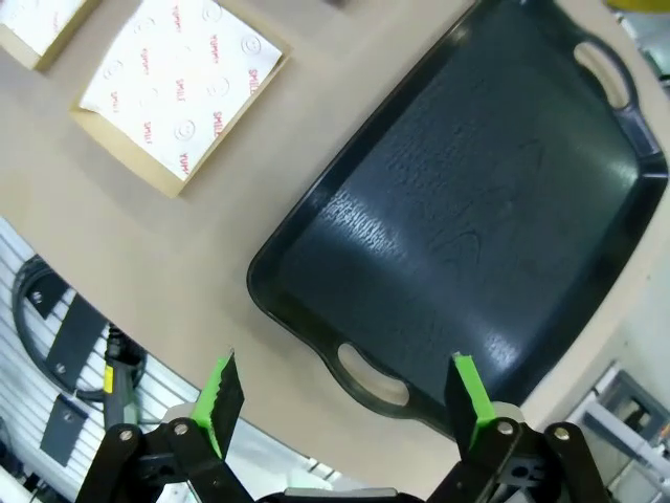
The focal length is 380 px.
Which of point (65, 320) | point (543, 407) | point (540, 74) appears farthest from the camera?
point (65, 320)

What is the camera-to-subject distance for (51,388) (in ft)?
1.510

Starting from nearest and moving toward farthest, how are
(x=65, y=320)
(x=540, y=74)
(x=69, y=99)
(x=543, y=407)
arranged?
(x=69, y=99) → (x=540, y=74) → (x=543, y=407) → (x=65, y=320)

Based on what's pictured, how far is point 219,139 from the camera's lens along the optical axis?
27.9cm

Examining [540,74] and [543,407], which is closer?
[540,74]

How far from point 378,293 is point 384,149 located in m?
0.119

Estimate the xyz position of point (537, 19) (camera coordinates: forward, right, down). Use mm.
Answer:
(282, 198, -235)

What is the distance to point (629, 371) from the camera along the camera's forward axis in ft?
4.552

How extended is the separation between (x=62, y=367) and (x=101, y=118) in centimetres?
39.7

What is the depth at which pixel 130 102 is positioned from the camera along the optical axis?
268 mm

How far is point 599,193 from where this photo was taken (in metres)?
0.323

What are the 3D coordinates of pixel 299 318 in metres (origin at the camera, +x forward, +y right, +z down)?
(0.304, -0.029, 0.048)

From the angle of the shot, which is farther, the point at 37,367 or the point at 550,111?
the point at 37,367

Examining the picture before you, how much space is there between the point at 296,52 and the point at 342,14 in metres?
0.054

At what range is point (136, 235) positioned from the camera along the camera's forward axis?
0.957ft

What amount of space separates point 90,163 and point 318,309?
23.9 cm

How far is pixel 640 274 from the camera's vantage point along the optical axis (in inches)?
13.92

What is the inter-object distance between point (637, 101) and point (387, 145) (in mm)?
286

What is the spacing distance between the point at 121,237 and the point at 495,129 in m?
0.338

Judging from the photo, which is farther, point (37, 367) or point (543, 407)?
point (37, 367)

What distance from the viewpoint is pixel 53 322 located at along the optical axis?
17.25 inches

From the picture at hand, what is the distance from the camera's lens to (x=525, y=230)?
32.0cm

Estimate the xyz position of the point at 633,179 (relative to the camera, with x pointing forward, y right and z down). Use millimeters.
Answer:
(326, 335, -89)
